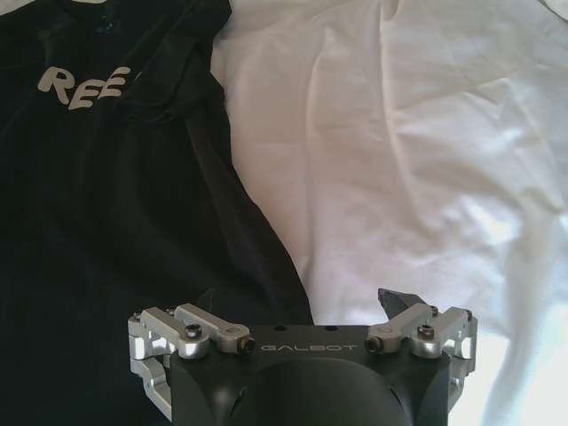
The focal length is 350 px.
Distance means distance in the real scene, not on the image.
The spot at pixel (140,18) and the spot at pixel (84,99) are 6.6 inches apart.
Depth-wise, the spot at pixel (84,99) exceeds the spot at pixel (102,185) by 3.4 inches.
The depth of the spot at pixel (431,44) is 13.3 inches.
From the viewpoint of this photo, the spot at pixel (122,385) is 9.1 inches away.
